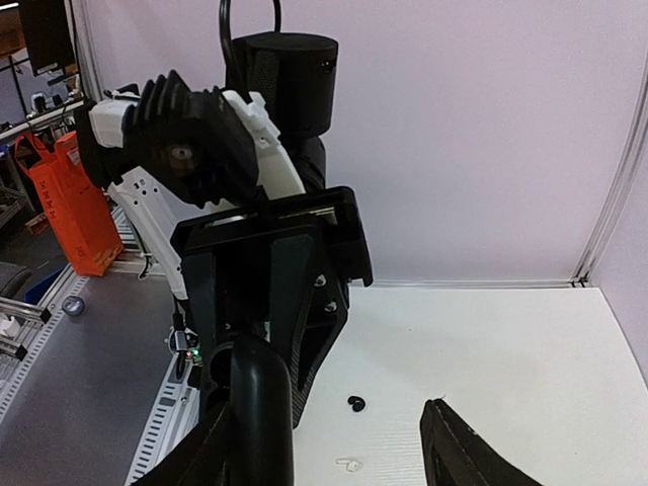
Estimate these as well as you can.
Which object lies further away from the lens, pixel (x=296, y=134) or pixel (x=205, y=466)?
pixel (x=296, y=134)
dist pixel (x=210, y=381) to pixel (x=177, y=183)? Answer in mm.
78 mm
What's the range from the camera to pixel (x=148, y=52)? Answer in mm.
477 mm
